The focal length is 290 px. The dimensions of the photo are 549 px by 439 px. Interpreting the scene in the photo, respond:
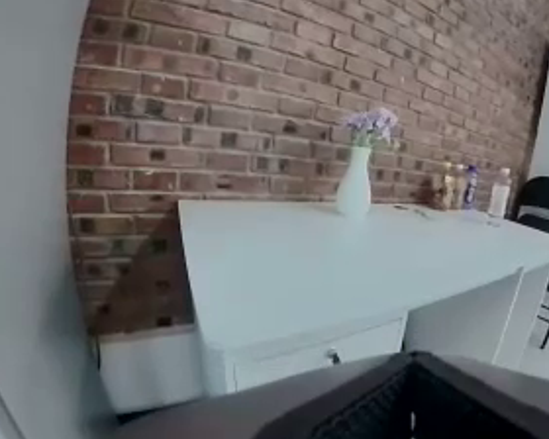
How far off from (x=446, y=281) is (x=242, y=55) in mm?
767

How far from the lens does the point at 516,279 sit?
0.681 metres

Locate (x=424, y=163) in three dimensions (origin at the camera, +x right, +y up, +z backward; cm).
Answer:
(60.2, 24.0, -110.8)

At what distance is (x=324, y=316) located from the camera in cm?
36.7

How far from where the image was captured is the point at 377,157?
1.027 metres

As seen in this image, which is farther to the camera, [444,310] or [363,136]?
[444,310]

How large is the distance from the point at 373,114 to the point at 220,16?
491 mm

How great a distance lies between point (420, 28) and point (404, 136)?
435mm

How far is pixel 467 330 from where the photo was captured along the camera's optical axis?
0.866m

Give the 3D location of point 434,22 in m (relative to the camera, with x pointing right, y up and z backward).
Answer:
(0.552, 0.800, -0.918)

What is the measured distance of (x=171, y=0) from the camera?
2.315ft

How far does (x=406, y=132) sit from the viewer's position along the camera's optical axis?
103.6cm

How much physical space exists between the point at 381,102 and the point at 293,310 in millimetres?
860

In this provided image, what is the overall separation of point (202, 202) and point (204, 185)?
0.051 meters

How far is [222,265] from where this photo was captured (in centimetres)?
50.0

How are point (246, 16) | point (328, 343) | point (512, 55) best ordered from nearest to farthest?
point (328, 343), point (246, 16), point (512, 55)

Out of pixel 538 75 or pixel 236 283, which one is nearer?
pixel 236 283

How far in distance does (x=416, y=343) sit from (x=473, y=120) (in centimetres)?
109.4

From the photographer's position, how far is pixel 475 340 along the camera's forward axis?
2.729 ft

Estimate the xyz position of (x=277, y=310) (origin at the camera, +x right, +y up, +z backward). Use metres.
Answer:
(0.000, -0.113, -0.381)

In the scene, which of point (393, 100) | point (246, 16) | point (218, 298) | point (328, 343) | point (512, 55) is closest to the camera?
point (218, 298)

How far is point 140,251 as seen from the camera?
874 millimetres

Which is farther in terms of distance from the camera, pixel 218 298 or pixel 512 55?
pixel 512 55
